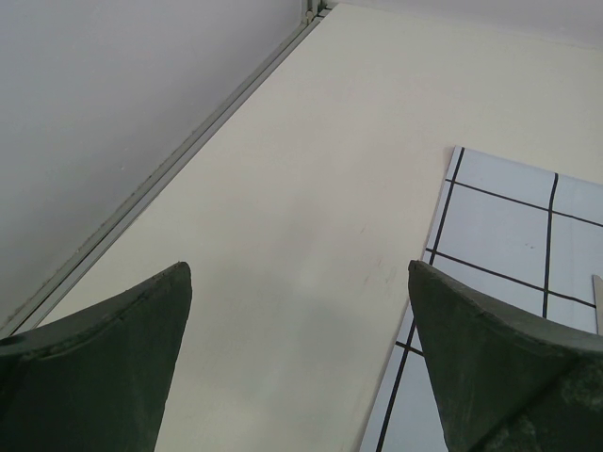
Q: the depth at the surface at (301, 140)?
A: approximately 372 mm
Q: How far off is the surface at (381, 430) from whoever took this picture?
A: approximately 215 mm
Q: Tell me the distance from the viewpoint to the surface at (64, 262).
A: approximately 337 mm
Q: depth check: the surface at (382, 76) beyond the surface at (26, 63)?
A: yes
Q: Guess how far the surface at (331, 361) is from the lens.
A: approximately 241 mm
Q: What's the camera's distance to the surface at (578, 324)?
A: approximately 252 mm
